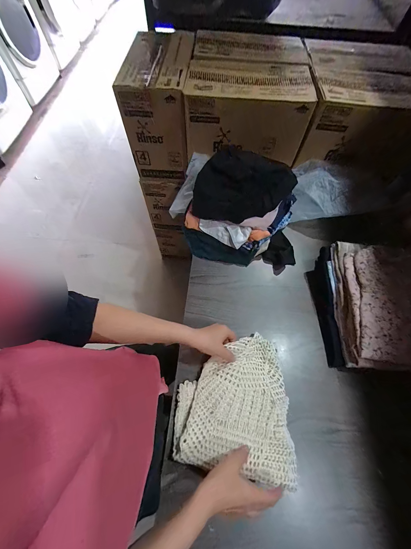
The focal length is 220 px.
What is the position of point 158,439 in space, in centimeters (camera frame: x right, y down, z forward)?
(-9.9, 34.7, 46.2)

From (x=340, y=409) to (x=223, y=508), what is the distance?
36.8 centimetres

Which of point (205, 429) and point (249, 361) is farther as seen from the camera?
point (249, 361)

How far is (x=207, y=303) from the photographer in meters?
0.650

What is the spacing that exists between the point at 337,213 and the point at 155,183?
0.730 metres

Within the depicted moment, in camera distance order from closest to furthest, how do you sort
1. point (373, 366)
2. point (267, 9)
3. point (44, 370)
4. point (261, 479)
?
point (44, 370), point (261, 479), point (373, 366), point (267, 9)

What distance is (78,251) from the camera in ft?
5.296

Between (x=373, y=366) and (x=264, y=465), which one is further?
(x=373, y=366)

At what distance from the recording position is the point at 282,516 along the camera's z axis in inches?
17.70

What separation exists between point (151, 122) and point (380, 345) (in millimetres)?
933

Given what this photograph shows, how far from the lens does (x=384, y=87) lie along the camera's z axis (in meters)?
0.702

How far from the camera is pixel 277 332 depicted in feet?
2.016

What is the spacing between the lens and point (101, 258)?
1669 mm

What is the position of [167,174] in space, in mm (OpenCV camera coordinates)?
(-163, -426, 934)

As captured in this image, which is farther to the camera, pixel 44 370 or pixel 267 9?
pixel 267 9

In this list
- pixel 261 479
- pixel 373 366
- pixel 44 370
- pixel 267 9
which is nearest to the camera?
pixel 44 370

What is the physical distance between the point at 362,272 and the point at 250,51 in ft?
2.962

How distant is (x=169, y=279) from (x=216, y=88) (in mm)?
1318

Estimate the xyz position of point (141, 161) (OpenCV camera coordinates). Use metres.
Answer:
(-0.262, -0.460, 0.893)

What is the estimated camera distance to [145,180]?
0.962 metres

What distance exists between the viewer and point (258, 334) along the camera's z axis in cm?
59.4

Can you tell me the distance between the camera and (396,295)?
540mm

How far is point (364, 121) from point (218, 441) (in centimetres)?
96.4
